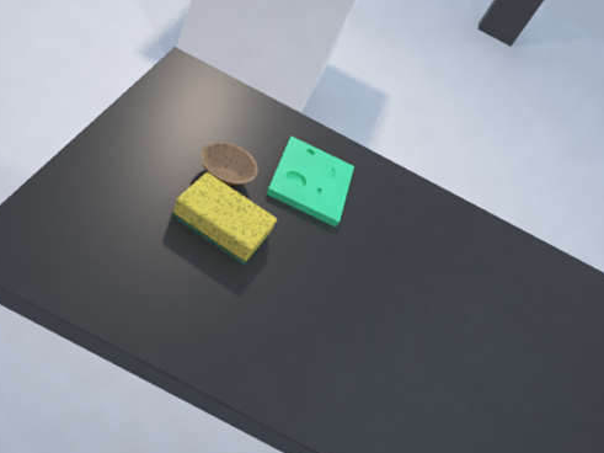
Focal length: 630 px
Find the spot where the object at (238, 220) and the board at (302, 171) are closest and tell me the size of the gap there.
around 2.6 inches

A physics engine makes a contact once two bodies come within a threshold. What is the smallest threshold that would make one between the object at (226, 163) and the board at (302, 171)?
around 1.1 inches

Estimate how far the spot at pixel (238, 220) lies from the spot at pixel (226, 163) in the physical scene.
around 5.4 inches

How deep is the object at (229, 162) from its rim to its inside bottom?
around 0.8 inches

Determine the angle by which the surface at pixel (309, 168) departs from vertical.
around 90 deg

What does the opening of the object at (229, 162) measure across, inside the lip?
around 2.9 inches

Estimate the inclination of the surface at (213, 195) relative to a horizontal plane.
around 0 deg

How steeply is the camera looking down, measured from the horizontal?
around 41 deg

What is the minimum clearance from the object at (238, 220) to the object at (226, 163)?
around 0.3 inches

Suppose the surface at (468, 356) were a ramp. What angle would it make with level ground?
around 0 deg

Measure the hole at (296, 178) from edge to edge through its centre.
around 1.3 inches

